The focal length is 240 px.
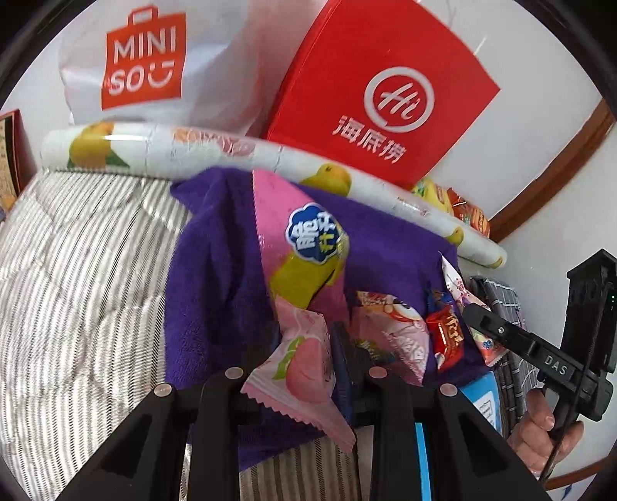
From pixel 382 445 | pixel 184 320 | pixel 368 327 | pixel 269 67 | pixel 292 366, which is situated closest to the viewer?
pixel 382 445

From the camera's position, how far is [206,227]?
0.465 feet

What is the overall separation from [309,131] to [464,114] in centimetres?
20.1

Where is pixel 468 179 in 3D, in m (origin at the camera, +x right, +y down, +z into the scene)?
(0.383, -0.206, 0.427)

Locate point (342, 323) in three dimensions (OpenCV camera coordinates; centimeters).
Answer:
(1.9, 2.8, 11.6)

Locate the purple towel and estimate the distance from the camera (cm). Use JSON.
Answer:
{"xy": [216, 278], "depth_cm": 14.4}

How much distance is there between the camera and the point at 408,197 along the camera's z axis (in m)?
0.27

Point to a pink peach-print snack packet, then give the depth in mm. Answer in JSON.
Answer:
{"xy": [305, 370], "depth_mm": 84}

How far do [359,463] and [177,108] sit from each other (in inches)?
13.10

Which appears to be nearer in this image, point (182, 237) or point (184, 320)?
point (184, 320)

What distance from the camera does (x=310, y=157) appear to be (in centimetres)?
21.3

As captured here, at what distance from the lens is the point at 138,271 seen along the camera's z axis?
0.478 feet

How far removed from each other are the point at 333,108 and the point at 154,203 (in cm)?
20.4

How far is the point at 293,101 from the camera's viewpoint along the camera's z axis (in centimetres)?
20.0

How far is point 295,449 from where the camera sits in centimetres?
12.6

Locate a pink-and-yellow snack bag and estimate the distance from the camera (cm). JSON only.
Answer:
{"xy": [305, 254], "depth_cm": 13.9}

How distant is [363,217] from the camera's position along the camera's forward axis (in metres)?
0.26

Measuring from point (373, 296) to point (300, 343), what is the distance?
104mm

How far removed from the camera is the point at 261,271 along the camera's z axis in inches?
7.29

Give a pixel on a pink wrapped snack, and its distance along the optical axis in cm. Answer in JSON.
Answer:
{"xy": [390, 332], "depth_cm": 14.6}

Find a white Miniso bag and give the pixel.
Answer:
(147, 66)

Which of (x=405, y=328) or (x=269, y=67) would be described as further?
(x=269, y=67)
